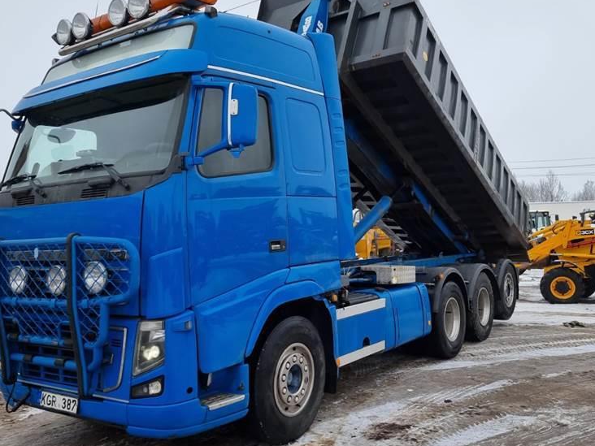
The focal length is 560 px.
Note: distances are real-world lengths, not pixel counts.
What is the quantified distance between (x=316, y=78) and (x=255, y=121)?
4.62ft

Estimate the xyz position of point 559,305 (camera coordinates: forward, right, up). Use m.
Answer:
(12.37, 5.76, -1.81)

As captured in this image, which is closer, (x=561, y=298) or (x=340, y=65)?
(x=340, y=65)

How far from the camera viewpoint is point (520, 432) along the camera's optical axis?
4.40m

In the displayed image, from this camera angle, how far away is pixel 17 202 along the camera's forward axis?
4017mm

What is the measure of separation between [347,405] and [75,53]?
3851mm

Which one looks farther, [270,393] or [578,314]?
[578,314]

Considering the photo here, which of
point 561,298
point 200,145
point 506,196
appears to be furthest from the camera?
point 561,298

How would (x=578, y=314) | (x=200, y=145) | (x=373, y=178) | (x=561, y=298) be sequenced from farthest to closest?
(x=561, y=298), (x=578, y=314), (x=373, y=178), (x=200, y=145)

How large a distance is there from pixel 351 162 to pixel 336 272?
98.5 inches

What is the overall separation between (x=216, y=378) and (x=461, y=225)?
592 cm

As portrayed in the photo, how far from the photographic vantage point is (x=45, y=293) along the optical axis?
3.58m

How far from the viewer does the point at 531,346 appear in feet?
25.1

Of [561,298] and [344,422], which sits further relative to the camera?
[561,298]

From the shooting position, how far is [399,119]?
6701mm

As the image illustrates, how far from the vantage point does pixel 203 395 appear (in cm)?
361

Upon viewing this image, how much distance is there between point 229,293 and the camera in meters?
3.70

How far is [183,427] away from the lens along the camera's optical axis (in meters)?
3.42

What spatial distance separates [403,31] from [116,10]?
2926mm

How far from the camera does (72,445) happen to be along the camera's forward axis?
14.0 ft

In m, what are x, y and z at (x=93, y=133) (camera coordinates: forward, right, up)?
(3.95, -1.45, 0.64)

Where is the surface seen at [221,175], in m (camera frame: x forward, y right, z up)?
(3.76, -0.51, 0.32)

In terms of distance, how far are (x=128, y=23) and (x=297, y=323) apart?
2.61m
